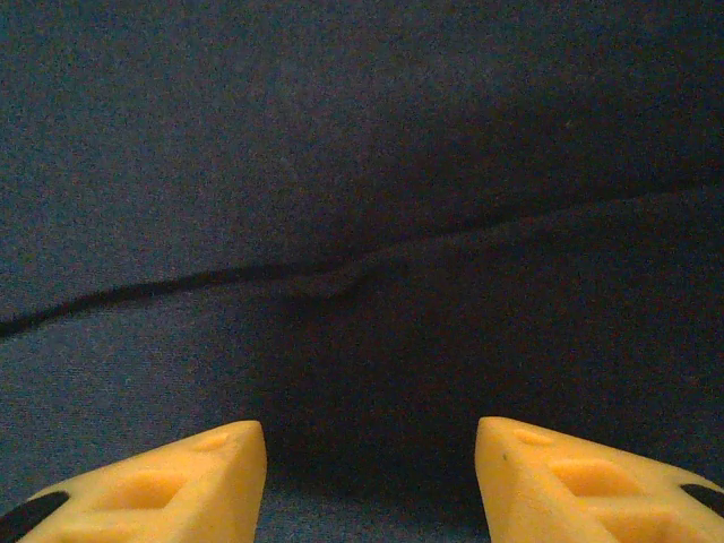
Question: Has the spot at column 537, row 127 got more than 5 cm of space between it and the camera?
Answer: yep

Question: Between the spot at column 86, row 255 and the spot at column 141, row 165, what's the distance?
Answer: 2.7 cm

Question: Need depth of the spot at column 86, row 255 from the camera.
Answer: 11.1 cm

Question: Give me the range from the camera to the spot at column 362, row 246.
Answer: 10.1 cm

Question: Say the depth of the spot at column 78, row 115.
Answer: 10.9 cm

Question: Determine whether the spot at column 184, row 65 is located at a distance greater than 8 cm from the camera.
Answer: yep

Question: Please tell me the depth of the spot at column 141, row 165 as seen from the camera.
Answer: 10.8 cm

